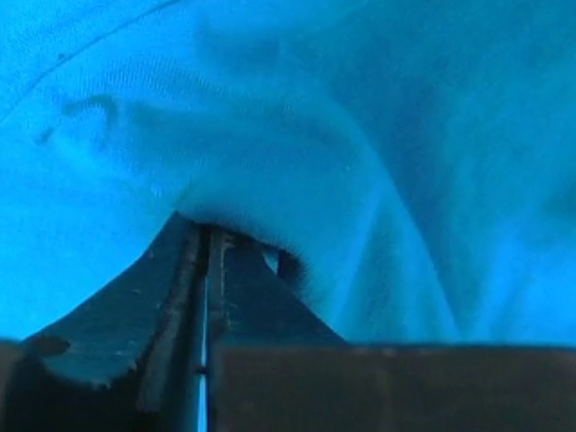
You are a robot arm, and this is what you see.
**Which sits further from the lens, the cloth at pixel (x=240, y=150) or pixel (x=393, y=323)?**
Pixel (x=393, y=323).

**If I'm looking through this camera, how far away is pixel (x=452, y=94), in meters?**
0.135 m.

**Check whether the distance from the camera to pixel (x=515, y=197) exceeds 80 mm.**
Yep.

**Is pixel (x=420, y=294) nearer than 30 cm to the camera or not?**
Yep.

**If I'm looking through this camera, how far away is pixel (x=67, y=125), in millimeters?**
130 mm.

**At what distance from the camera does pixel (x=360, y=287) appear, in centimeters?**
16.2 cm.

